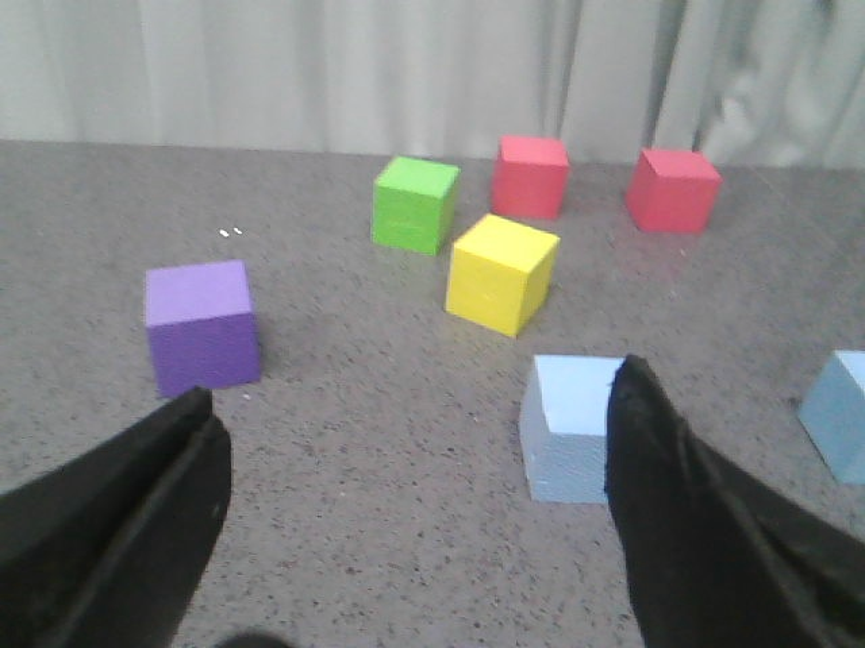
- To tow the purple cube @ (199, 317) over to the pink cube @ (673, 188), which way should the robot drag it, right or left?
[1] right
[2] left
- 1
- If depth keying removed only the more distant of the pink cube @ (673, 188) and the resting block @ (562, 415), would the resting block @ (562, 415) disappear from the picture?
[1] yes
[2] no
- 2
- From the camera, which is not to the left of the other, the pink cube @ (673, 188) or the purple cube @ (199, 317)?
[1] the purple cube
[2] the pink cube
- 2
- If a ripple spread out evenly in all directions from the camera, which object would it pass second, the resting block @ (562, 415) or the pink cube @ (673, 188)?
[1] the resting block
[2] the pink cube
- 2
- Cutting away the image from the top down, is the pink cube @ (673, 188) gone before the resting block @ (562, 415)?
[1] no
[2] yes
- 2
